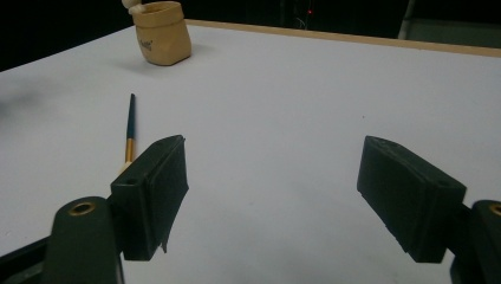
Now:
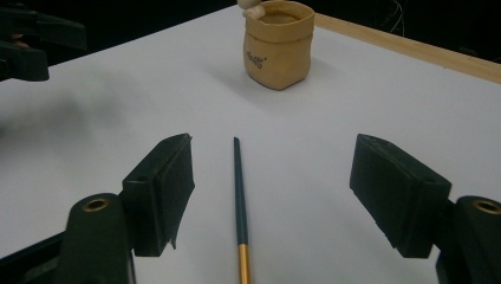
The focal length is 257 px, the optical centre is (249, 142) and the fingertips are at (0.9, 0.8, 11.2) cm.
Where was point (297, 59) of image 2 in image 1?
[175, 39]
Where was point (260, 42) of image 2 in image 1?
[145, 29]
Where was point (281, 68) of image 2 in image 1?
[165, 46]
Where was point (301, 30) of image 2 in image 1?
[172, 16]
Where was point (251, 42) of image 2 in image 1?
[139, 32]
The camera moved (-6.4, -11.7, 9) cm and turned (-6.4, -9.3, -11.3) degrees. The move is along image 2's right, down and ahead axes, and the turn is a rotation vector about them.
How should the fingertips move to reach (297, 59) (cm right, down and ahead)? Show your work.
Same point in image 1: (175, 39)
Lens distortion: small
Without the rotation = (175, 39) rotated by (6.4, 9.3, 11.3) degrees = (240, -2)
Parallax in y = -2 - 59 = -61 px
Pixels from centre = -2 - 142 = -144 px
Depth = (focal length * move down - pixels from centre * move ahead) / parallax = (257 * (-11.7) - (-144) * 9) / (-61) = (-3006.9 - (-1296)) / (-61) = -1710.9 / (-61) = 28.0 cm
Right of the camera = (x - centre x) * depth / focal length = (297 - 249) * 28.0 / 257 = 5.2 cm
Down from the camera = (y - centre y) * depth / focal length = (59 - 142) * 28.0 / 257 = -9.0 cm
From the fingertips = (right, down, depth) - fingertips = (5.2, -9.0, 28.0) - (0.9, 0.8, 11.2) = (4.3, -9.8, 16.8) cm
Between the fingers? no
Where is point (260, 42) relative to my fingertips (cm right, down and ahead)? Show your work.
Same point in image 1: (145, 29)
Lens distortion: small
Without the rotation = (145, 29) rotated by (6.4, 9.3, 11.3) degrees = (213, -16)
Parallax in y = -16 - 42 = -58 px
Pixels from centre = -16 - 142 = -158 px
Depth = (focal length * move down - pixels from centre * move ahead) / parallax = (257 * (-11.7) - (-158) * 9) / (-58) = (-3006.9 - (-1422)) / (-58) = -1584.9 / (-58) = 27.3 cm
Right of the camera = (x - centre x) * depth / focal length = (260 - 249) * 27.3 / 257 = 1.2 cm
Down from the camera = (y - centre y) * depth / focal length = (42 - 142) * 27.3 / 257 = -10.6 cm
From the fingertips = (right, down, depth) - fingertips = (1.2, -10.6, 27.3) - (0.9, 0.8, 11.2) = (0.3, -11.4, 16.1) cm
Between the fingers? no
